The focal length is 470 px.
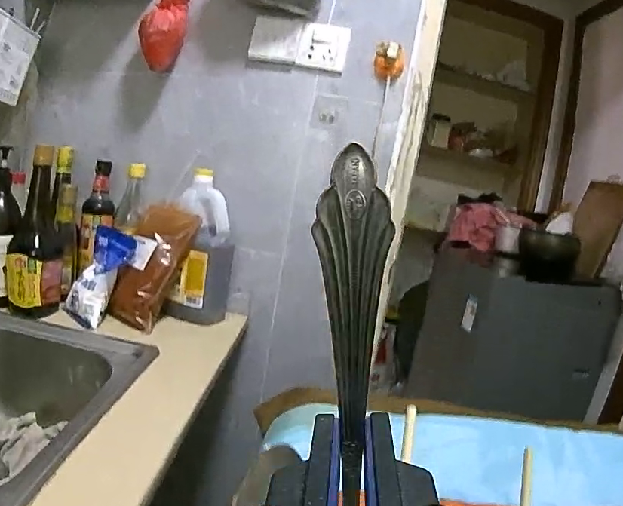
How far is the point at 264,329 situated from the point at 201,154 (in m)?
0.342

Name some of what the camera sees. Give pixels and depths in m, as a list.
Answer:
- dark metal fork (353, 283): 0.111 m

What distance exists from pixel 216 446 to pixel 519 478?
0.657 meters

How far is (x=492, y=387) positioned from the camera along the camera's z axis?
1.246 metres

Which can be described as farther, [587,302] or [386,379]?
[386,379]

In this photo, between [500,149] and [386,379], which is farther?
[500,149]

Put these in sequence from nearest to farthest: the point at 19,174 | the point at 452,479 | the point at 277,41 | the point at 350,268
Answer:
the point at 350,268 → the point at 452,479 → the point at 19,174 → the point at 277,41

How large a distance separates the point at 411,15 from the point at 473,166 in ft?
4.786

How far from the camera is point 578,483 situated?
0.406 meters

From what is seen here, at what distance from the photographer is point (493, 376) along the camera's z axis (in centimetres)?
124.0

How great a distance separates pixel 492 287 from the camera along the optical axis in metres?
1.196

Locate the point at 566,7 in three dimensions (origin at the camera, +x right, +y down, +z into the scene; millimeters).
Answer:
(1209, -1267, 1807)

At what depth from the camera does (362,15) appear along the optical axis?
2.522ft

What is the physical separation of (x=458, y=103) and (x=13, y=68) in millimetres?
1925

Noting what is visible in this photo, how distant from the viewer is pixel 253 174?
2.677 feet

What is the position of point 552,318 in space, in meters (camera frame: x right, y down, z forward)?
(0.698, 0.177, 1.206)

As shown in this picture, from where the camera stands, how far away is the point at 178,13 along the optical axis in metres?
0.720

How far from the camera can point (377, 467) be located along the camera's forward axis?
0.307 feet
